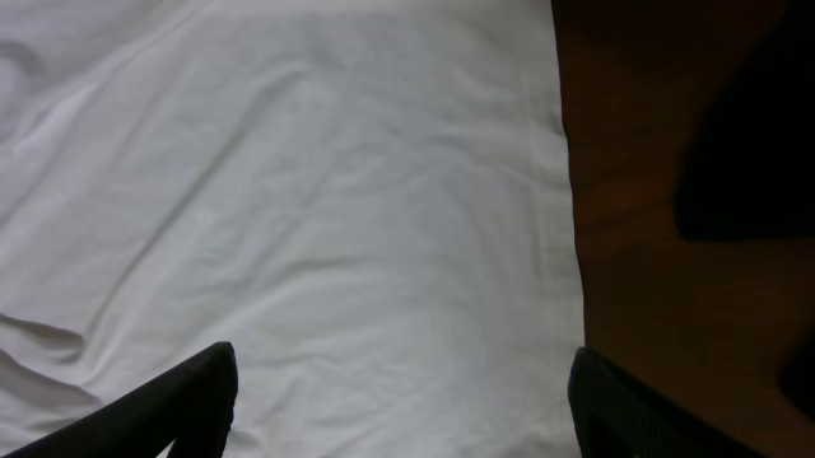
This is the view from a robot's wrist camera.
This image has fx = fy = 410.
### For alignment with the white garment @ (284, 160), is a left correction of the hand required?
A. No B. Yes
B

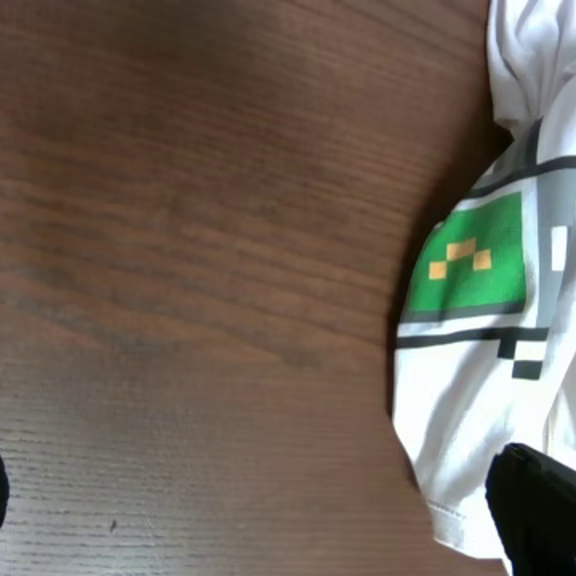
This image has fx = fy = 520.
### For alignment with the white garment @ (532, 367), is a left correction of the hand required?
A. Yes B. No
B

